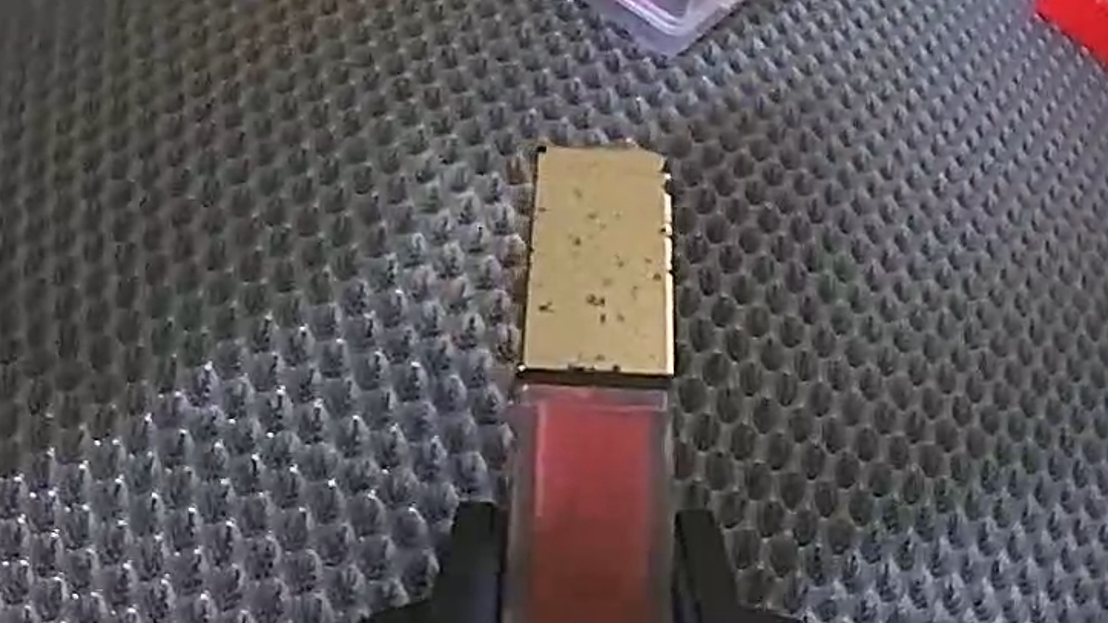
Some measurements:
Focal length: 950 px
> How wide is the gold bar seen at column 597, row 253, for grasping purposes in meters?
Roughly 0.021 m.
